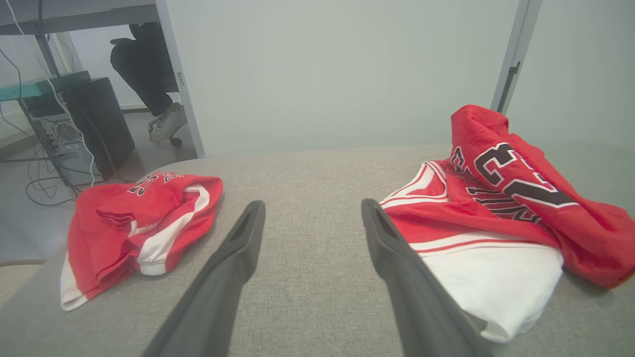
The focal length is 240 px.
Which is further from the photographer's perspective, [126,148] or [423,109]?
[126,148]

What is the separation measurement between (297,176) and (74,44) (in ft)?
10.58

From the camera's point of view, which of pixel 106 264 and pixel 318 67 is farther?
pixel 318 67

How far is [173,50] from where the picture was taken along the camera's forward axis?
68.8cm

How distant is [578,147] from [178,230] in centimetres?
73.9

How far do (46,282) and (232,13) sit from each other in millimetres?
706

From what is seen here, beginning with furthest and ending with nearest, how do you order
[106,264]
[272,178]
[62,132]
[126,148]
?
[126,148] → [62,132] → [272,178] → [106,264]

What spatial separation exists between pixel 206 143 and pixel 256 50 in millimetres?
354

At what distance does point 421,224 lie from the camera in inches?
10.62

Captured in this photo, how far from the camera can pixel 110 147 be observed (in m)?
1.37

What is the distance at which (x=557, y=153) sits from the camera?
1.478 ft

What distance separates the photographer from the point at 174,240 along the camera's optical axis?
0.816 feet

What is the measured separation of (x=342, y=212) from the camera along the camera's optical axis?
1.014 feet

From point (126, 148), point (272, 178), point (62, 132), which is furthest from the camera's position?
point (126, 148)

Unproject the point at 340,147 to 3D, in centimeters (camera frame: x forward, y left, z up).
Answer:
(85.2, -7.7, 14.9)

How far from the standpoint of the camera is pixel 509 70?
73.8cm

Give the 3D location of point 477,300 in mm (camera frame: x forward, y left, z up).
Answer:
(204, -135, -94)

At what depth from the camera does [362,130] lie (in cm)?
82.7

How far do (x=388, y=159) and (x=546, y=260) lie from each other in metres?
0.27

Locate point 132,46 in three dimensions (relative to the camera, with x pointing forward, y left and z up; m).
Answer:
(1.269, 1.001, 0.773)

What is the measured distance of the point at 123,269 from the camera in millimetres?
235

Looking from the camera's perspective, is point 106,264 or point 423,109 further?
point 423,109

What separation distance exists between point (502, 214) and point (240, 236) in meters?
0.32
